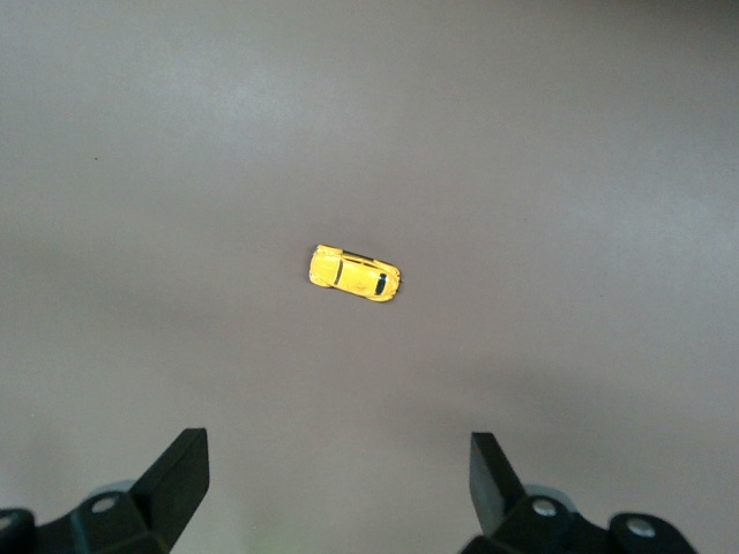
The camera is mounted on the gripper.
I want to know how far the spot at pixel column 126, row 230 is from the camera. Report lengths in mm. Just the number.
554
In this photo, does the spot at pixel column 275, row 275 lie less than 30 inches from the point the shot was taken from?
Yep
